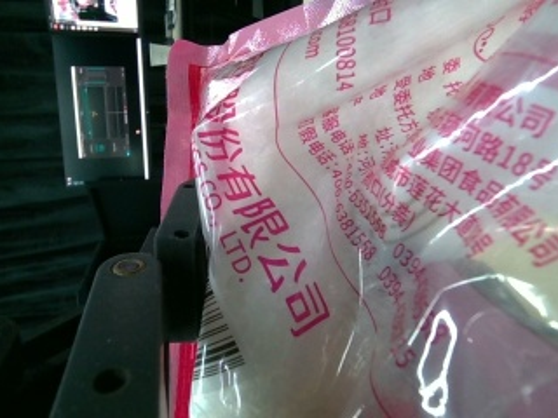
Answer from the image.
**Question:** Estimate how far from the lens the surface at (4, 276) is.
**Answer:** 5.2ft

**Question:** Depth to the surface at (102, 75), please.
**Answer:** 4.5ft

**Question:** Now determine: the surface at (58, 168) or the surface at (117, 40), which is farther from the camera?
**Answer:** the surface at (58, 168)

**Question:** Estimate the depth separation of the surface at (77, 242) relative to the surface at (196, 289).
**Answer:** 5.1ft

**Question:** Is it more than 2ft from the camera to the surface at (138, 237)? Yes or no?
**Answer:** yes

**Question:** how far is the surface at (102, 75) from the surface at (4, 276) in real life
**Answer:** 3.3ft

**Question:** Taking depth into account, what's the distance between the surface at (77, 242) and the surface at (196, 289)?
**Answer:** 5.9ft

